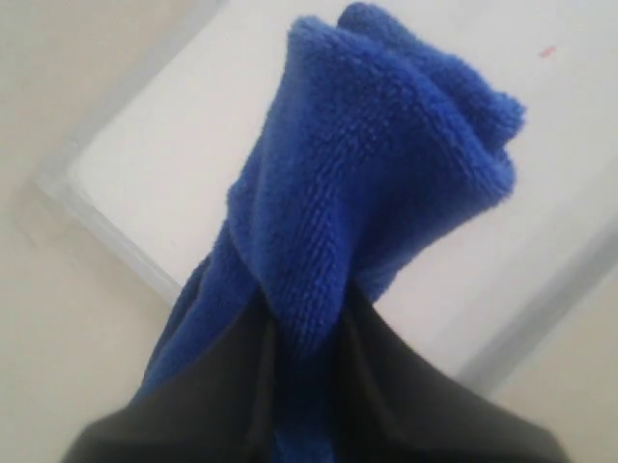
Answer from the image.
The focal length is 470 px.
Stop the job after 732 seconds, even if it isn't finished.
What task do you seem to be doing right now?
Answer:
I seem to be wiping a white board with a cloth, perhaps to clean off a red mark.
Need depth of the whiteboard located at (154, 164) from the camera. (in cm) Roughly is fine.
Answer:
Approximately 31 cm.
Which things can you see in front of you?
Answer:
I can see a blue cloth, a white board with a grey edge and a small red mark, a beige surface, and dark gripper fingers.
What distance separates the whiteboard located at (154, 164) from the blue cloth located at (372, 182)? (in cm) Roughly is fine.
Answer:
Approximately 23 cm.
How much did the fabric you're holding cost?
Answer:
I can't tell what it cost from a photo.
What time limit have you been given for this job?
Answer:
732 seconds
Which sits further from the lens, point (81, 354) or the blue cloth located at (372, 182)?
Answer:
Point (81, 354).
